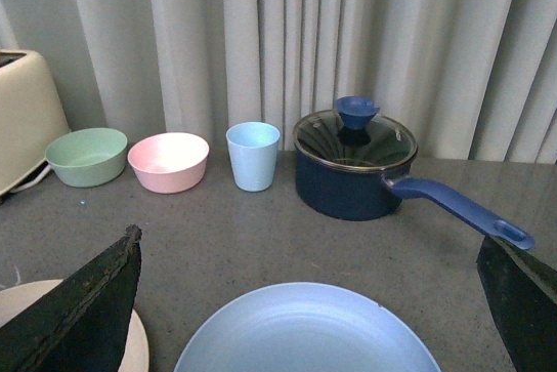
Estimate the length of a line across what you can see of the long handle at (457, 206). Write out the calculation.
Physical span ≈ 15.6 cm
Edges: (396, 180), (534, 238)
Apparent span = √((534 − 396)² + (238 − 180)²) = 150 px
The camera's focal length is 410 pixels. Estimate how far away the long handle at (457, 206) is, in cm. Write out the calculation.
Depth = focal length × physical span / apparent span = 410 × 15.6 / 150 = 42.6 cm
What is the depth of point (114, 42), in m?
0.623
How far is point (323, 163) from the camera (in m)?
0.507
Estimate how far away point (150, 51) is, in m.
0.653
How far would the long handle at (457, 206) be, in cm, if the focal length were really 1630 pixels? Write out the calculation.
Depth = focal length × physical span / apparent span = 1630 × 15.6 / 150 = 169.5 cm
